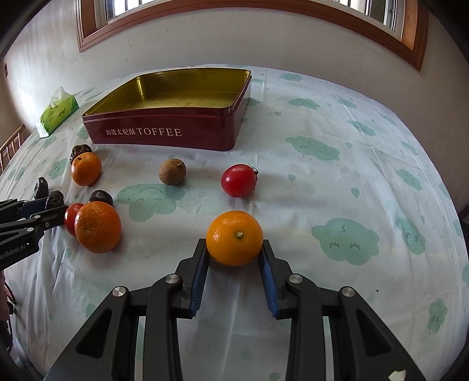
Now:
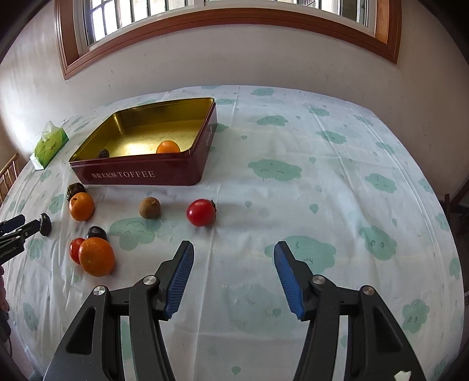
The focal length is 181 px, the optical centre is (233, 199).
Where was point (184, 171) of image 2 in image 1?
[219, 133]
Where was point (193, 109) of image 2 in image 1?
[222, 81]
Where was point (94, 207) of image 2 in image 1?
[101, 170]
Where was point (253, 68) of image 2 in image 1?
[280, 55]
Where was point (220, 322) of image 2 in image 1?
[260, 318]
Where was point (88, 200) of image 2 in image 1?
[95, 161]
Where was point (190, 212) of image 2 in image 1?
[227, 179]
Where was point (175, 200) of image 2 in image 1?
[205, 165]
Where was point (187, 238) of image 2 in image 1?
[218, 211]
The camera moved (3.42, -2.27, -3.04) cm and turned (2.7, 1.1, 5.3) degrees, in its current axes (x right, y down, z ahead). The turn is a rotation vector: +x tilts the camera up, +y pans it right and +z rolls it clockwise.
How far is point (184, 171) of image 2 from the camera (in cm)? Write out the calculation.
Same point in image 1: (219, 133)
Lens distortion: small
Corrected for the turn = (219, 133) rotated by (-2.7, -1.1, -5.3) degrees = (210, 144)
Parallax in y = 144 − 171 = -27 px
Pixels from centre = 144 − 199 = -55 px
Depth = (focal length × move down − pixels from centre × move ahead) / parallax = (181 × (-2.27) − (-55) × (-3.04)) / (-27) = (-410.87 − 167.2) / (-27) = -578.07 / (-27) = 21.4 cm
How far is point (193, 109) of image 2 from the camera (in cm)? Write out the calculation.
Same point in image 1: (222, 81)
Lens distortion: too large to triangulate
Depth by eye ≈ 31.3 cm
